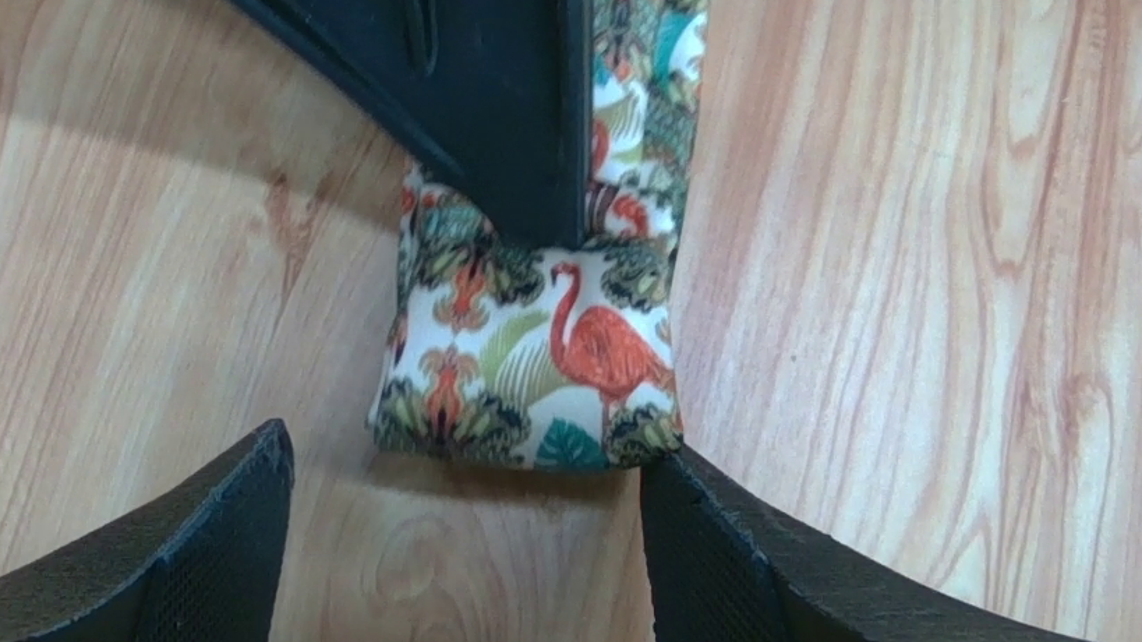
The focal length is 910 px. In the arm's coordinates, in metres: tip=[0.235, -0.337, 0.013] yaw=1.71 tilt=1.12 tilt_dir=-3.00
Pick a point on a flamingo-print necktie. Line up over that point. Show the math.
Flamingo-print necktie: pixel (533, 363)
Going straight down, the gripper lands at: (464, 455)
Error right in the picture ≈ 0.010 m
Error up in the picture ≈ 0.012 m
Picture right, in the arm's axes = (cos(yaw), sin(yaw)) = (cos(1.71), sin(1.71)) = (-0.139, 0.990)
Picture up, in the arm's axes = (-sin(yaw), cos(yaw)) = (-0.990, -0.139)
Move = error right × picture right + error up × picture up = 0.010 × (-0.139, 0.990) + 0.012 × (-0.990, -0.139) = (-0.013, 0.008) m
Goal = tip + move = (0.235, -0.337) + (-0.013, 0.008) = (0.222, -0.329) m
Length of the move = √((-0.013)² + 0.008²) = 0.015 m
Lined up before moving (within 0.02 m)? 0.015 < 0.02, so yes
